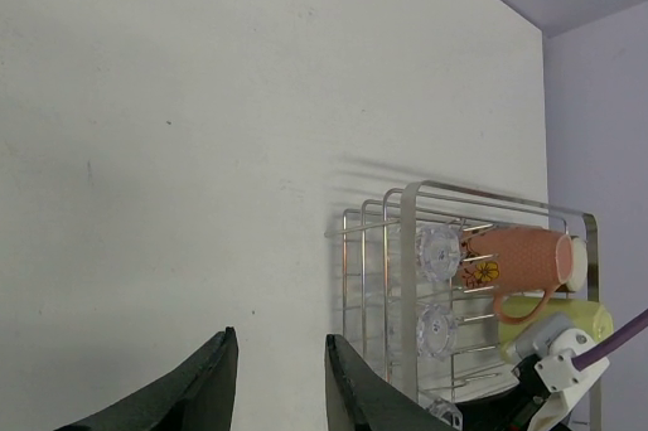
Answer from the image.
What's the forward offset of the pink mug from the fingertips along the tool axis? (in centimetres)
26.2
Tell me the sideways distance I'd have to cover to line up with the pink mug. (in centimetres) Count right as positive.
23.8
